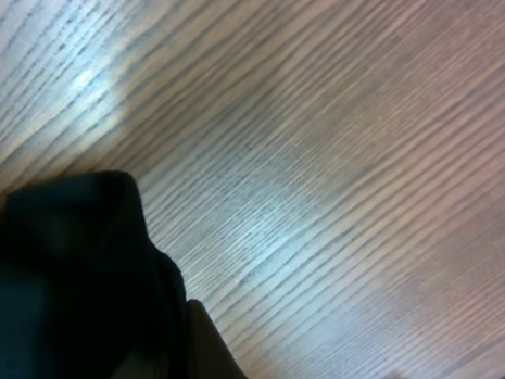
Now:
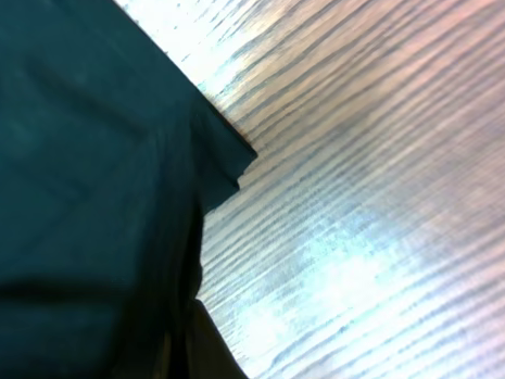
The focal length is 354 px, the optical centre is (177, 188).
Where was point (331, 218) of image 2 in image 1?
[225, 189]
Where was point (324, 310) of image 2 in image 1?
[226, 267]
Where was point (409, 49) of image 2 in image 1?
[276, 42]
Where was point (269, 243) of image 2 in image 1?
[175, 216]
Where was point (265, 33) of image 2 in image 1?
[153, 28]
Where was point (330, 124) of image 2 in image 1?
[217, 108]
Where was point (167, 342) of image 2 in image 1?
on the gripper
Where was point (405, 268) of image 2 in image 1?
[287, 225]
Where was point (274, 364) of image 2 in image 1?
hidden
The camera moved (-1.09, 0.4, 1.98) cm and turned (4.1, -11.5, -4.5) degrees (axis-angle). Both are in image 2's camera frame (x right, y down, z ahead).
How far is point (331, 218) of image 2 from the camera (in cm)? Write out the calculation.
Same point in image 1: (225, 189)
Lens distortion: small
With the camera's turn undone = (225, 189) rotated by (-4.1, 11.5, 4.5) degrees = (299, 222)
Shift in x = 299 - 331 = -32 px
Pixels from centre = 299 - 177 = 122 px
Depth = (focal length * move right - pixels from centre * move ahead) / shift = (354 * (-1.09) - 122 * 1.98) / (-32) = (-385.86 - 241.56) / (-32) = -627.42 / (-32) = 19.6 cm
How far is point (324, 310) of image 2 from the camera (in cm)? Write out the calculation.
Same point in image 1: (226, 267)
Lens distortion: small
With the camera's turn undone = (226, 267) rotated by (-4.1, 11.5, 4.5) degrees = (295, 306)
Shift in x = 295 - 324 = -29 px
Pixels from centre = 295 - 177 = 118 px
Depth = (focal length * move right - pixels from centre * move ahead) / shift = (354 * (-1.09) - 118 * 1.98) / (-29) = (-385.86 - 233.64) / (-29) = -619.5 / (-29) = 21.4 cm
